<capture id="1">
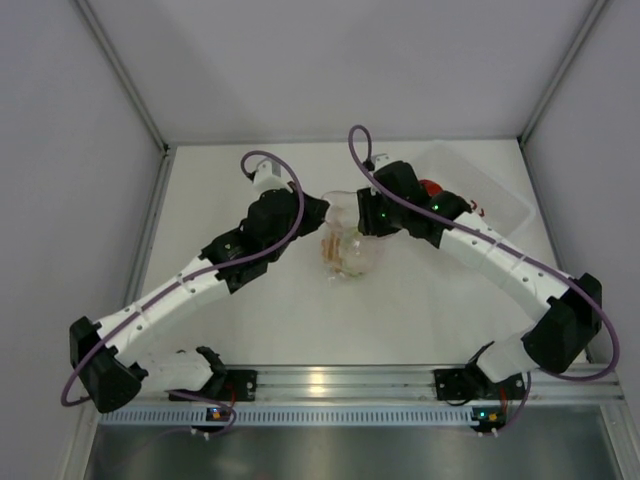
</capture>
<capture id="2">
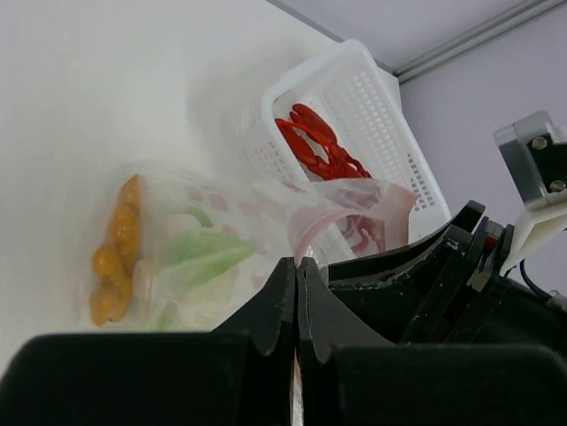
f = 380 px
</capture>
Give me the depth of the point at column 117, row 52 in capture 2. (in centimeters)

Around 42.1cm

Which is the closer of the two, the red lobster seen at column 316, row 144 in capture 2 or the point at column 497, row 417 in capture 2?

The point at column 497, row 417 in capture 2

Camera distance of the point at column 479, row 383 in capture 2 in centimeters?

Around 3.1cm

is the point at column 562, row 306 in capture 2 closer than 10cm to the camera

Nope

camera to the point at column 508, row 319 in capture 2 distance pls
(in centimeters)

Around 17.9cm

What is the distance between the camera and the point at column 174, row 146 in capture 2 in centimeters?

Around 44.2cm

